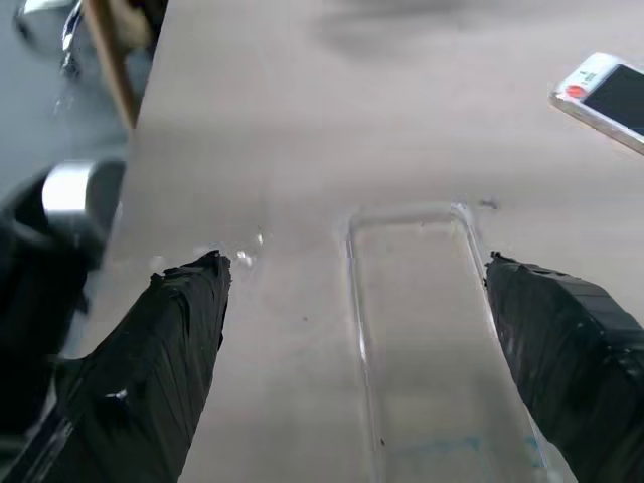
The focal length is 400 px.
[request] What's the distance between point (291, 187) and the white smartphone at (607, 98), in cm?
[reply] roughly 17.5 cm
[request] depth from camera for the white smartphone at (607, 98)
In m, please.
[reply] roughly 0.210 m
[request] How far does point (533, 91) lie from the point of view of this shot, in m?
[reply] roughly 0.228 m
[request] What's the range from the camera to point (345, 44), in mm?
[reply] roughly 246 mm
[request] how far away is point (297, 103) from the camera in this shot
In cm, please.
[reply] roughly 22.1 cm
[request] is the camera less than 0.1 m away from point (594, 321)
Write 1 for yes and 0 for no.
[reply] 1
